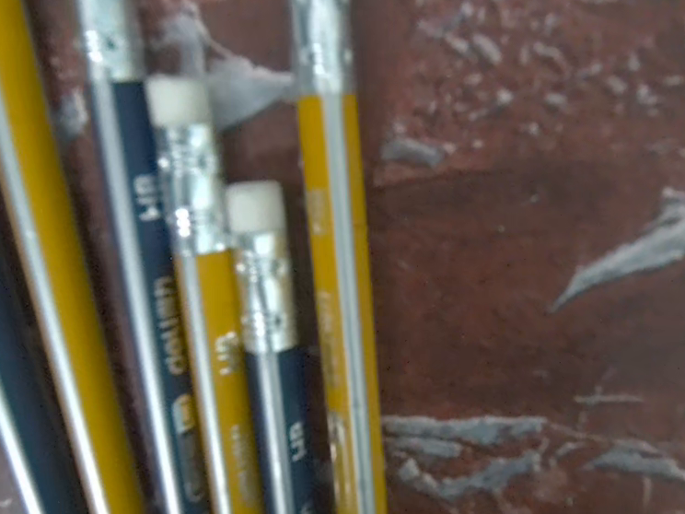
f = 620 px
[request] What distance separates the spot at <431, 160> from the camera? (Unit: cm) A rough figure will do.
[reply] 8
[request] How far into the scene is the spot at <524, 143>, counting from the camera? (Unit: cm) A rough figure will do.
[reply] 8
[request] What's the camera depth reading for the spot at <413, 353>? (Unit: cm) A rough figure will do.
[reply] 9
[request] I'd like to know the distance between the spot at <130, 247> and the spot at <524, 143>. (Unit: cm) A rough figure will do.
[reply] 5
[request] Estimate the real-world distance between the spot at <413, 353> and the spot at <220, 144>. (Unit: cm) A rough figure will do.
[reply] 4
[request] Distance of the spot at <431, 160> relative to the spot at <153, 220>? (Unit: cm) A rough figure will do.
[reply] 4
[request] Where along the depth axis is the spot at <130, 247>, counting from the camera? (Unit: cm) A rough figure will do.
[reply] 8
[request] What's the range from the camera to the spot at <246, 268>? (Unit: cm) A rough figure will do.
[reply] 8
